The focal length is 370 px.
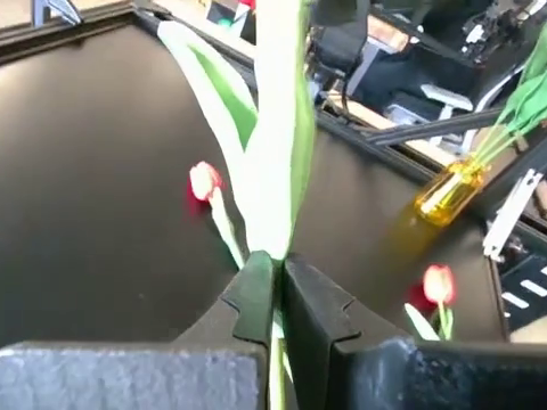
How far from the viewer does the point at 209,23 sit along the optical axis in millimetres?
790

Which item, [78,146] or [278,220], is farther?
[78,146]

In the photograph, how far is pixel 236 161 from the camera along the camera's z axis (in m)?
0.11

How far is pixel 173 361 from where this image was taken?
34 millimetres

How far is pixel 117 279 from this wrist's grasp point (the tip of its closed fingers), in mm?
251

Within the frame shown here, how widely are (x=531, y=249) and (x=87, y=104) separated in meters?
0.75

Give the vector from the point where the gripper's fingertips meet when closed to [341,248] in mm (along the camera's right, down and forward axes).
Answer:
(82, 34, 355)

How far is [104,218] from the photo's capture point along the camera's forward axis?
1.154ft

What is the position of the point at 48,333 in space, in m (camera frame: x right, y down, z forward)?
(-0.169, 0.096, 0.262)

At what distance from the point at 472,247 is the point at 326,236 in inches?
10.68

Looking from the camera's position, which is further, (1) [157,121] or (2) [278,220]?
(1) [157,121]

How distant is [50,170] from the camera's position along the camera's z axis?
0.36 meters

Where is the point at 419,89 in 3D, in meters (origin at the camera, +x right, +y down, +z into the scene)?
(0.745, -0.592, 1.952)

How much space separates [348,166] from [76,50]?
456mm

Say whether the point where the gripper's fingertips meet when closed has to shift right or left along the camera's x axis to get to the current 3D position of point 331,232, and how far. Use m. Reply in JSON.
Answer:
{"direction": "right", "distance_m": 0.071}

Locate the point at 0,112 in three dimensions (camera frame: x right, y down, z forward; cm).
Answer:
(-30.7, -10.5, 38.9)

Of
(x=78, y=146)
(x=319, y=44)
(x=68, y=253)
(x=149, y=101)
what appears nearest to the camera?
(x=68, y=253)

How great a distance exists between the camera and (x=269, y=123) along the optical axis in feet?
0.33

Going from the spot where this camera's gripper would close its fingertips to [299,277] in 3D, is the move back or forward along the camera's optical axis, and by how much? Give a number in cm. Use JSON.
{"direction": "back", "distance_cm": 2.3}

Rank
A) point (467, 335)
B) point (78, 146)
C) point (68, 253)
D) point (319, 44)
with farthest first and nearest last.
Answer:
point (319, 44)
point (467, 335)
point (78, 146)
point (68, 253)

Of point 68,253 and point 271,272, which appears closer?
point 271,272

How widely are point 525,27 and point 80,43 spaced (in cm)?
173.5

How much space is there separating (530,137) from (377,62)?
1.45 meters

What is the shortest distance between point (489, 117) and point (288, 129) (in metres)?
0.59

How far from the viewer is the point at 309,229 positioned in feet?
1.53

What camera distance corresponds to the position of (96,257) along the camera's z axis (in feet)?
1.05

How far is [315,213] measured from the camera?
49.3cm
